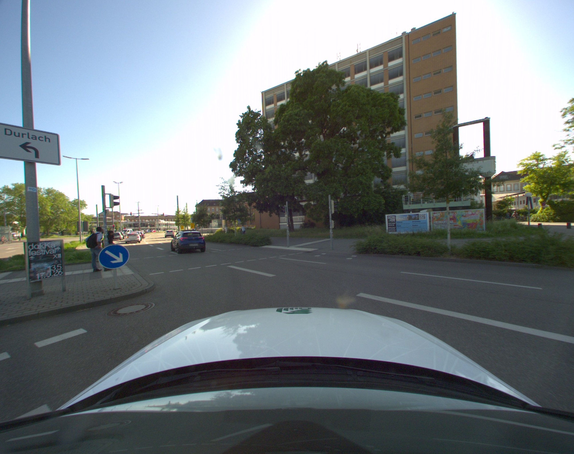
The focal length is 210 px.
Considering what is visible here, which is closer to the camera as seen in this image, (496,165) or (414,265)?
(414,265)

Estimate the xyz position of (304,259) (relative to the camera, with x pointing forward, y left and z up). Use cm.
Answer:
(1040, -66, -162)

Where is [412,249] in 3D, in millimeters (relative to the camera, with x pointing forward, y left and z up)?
(9843, -5571, -1079)

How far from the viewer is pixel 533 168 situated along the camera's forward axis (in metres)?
34.0

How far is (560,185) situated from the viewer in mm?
30753

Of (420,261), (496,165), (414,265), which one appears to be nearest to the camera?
(414,265)

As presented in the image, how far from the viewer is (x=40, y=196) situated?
76675 mm

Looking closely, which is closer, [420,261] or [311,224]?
[420,261]

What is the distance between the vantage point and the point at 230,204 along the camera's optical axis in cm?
2323

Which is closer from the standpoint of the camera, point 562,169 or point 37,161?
point 37,161

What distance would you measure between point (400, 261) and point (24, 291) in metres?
11.7

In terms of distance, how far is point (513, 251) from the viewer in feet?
25.3

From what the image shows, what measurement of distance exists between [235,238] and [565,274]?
2000 centimetres

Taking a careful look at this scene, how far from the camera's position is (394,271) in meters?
7.16

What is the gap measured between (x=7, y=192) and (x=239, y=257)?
114 meters

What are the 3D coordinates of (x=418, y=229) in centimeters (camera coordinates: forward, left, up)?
(1799, -1065, -28)

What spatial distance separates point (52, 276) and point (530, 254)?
1700 cm

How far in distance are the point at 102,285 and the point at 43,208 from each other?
11135cm

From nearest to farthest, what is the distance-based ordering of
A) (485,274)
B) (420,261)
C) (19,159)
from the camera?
(19,159) → (485,274) → (420,261)

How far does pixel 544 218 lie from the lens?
31.5m

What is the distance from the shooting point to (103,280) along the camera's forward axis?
21.3ft

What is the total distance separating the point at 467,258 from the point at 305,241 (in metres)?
12.8

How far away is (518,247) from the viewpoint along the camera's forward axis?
25.1 feet
